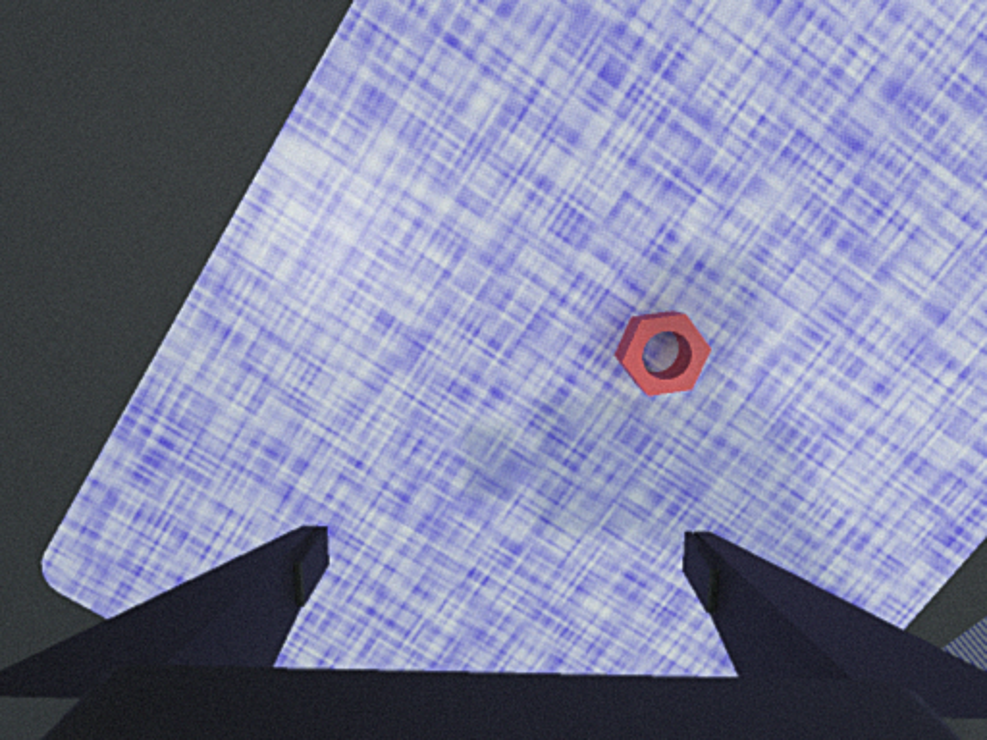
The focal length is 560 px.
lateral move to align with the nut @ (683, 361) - 8 cm right.
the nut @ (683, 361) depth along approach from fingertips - 11 cm.
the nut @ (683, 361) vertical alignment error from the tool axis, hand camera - 3 cm up.
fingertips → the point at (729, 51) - 21 cm.
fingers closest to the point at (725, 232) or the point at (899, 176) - The point at (725, 232).
